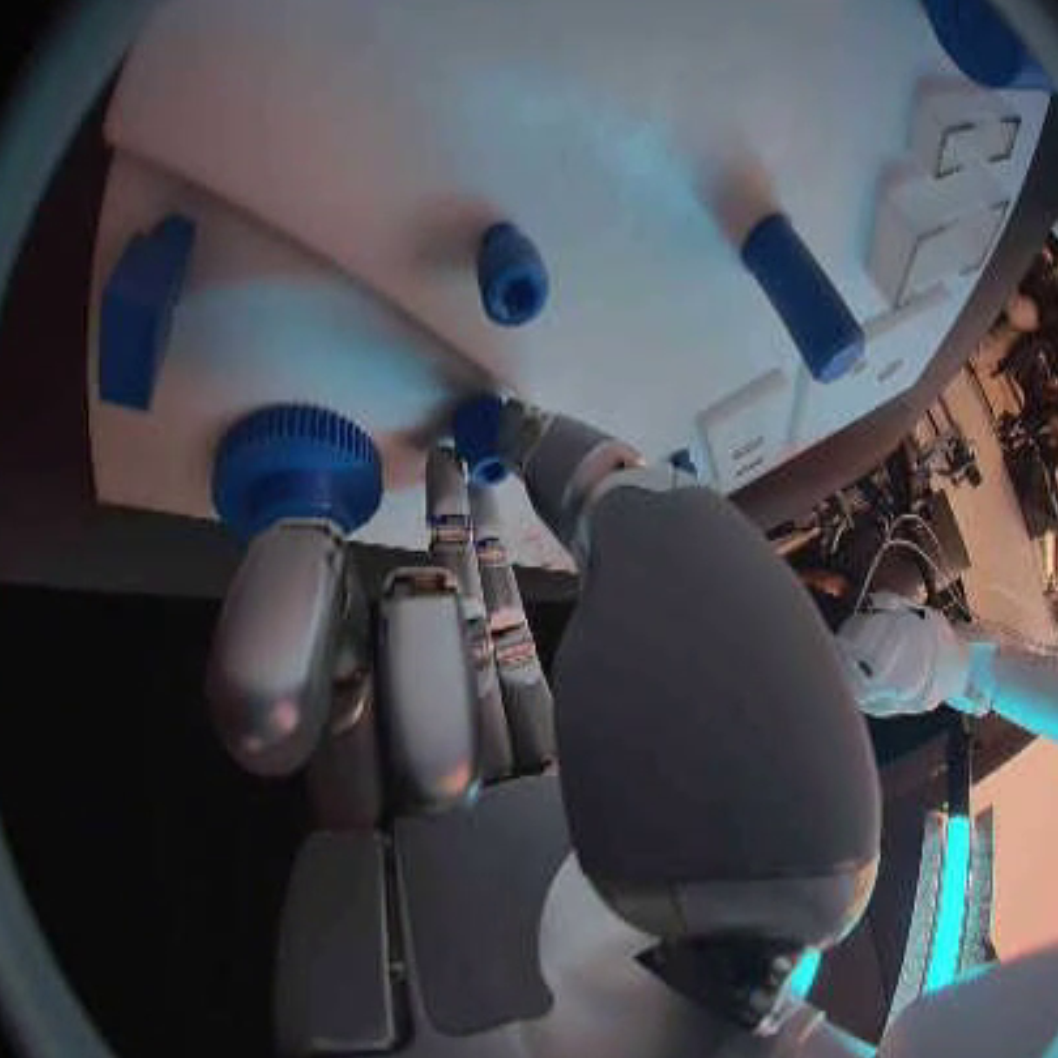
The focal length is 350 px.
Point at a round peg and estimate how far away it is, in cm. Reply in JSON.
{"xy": [513, 272], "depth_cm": 5.5}
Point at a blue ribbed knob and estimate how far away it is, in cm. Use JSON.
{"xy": [299, 471], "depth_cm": 8.7}
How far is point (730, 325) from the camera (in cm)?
10.8
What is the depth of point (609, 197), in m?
0.060
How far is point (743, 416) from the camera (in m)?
0.170
